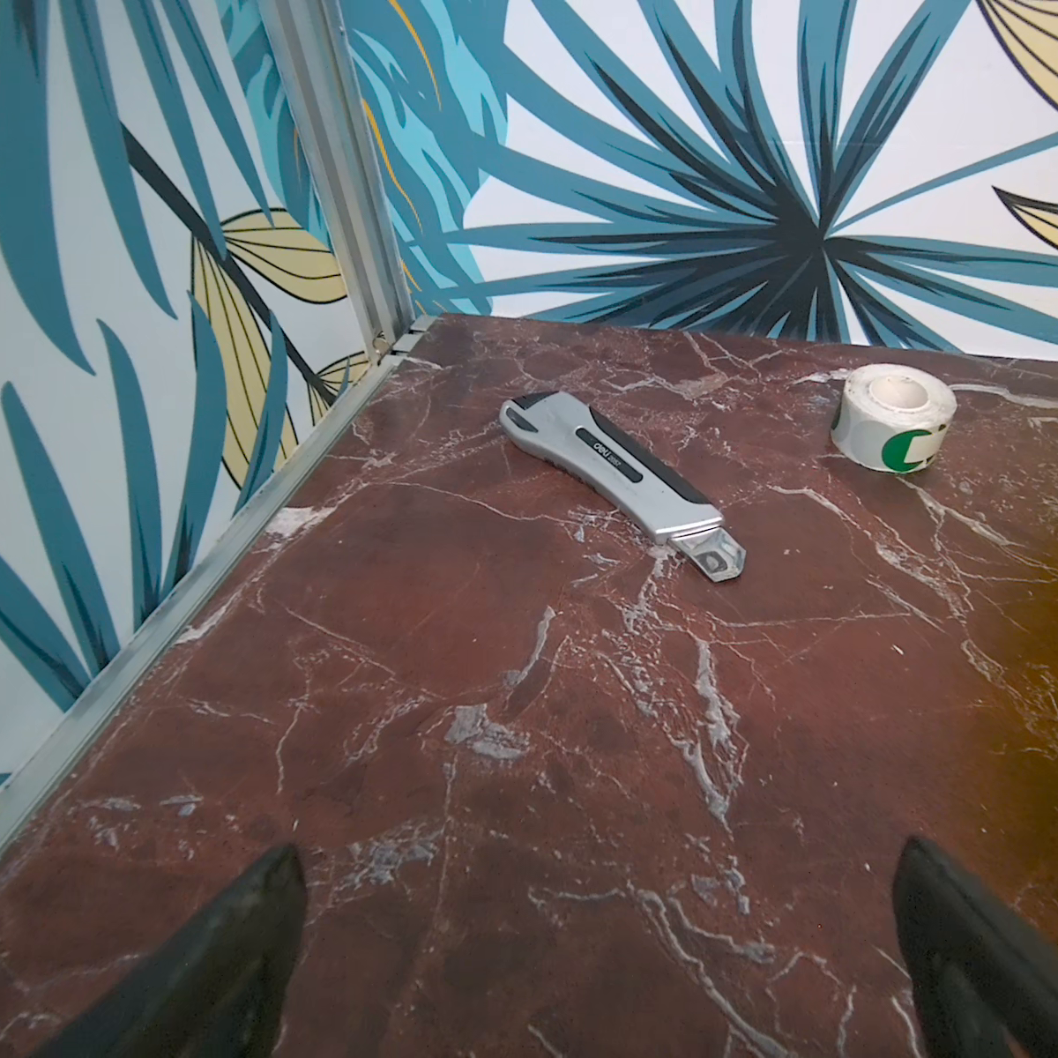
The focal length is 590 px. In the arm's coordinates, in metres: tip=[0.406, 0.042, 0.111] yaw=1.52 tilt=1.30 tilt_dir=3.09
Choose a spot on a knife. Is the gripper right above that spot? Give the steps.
Knife: pixel (616, 473)
Where the gripper would land: (592, 1017)
Error right in the picture ~ 0.012 m
Error up in the picture ~ 0.194 m
Picture right, in the arm's axes = (cos(yaw), sin(yaw)) = (cos(1.52), sin(1.52)) = (0.051, 0.999)
Picture up, in the arm's axes = (-sin(yaw), cos(yaw)) = (-0.999, 0.051)
Move = error right * picture right + error up * picture up = 0.012 * (0.051, 0.999) + 0.194 * (-0.999, 0.051) = (-0.193, 0.022) m
Goal = tip + move = (0.406, 0.042) + (-0.193, 0.022) = (0.213, 0.064) m
Length of the move = sqrt((-0.193)**2 + 0.022**2) = 0.194 m
Lined up (within 0.02 m)? 0.194 >= 0.02, so no
